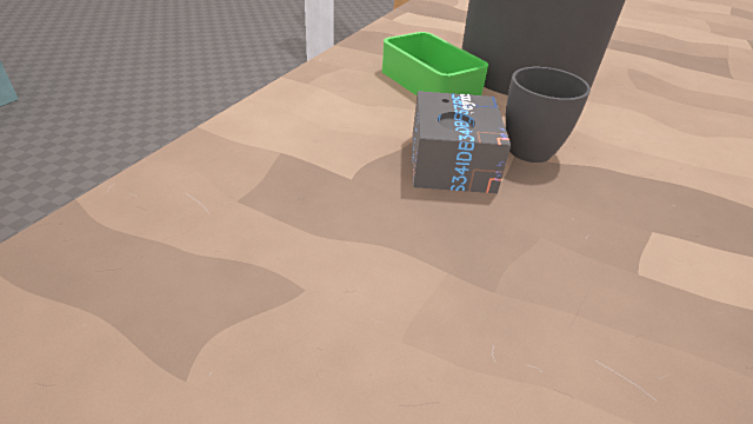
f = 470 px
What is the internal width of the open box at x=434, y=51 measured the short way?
Roughly 0.045m
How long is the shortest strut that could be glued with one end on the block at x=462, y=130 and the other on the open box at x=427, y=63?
Roughly 0.046m
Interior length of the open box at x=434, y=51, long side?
Roughly 0.082m
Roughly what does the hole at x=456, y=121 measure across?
Roughly 0.023m
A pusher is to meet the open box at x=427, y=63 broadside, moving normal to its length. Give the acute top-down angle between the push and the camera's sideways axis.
Roughly 36°
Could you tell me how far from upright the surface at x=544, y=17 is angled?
Roughly 1°
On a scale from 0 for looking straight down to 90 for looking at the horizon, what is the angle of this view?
Roughly 50°
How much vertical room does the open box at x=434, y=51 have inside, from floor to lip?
Roughly 0.025m
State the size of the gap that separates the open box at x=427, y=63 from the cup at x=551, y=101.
Roughly 0.054m
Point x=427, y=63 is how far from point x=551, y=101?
Roughly 0.179m
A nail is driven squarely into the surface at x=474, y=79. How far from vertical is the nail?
Roughly 90°
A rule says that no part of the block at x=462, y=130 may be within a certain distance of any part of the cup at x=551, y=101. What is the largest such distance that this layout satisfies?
Roughly 0.007m
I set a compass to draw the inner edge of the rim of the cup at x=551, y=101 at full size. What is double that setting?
Roughly 0.045m
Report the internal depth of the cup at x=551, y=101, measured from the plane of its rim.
Roughly 0.048m
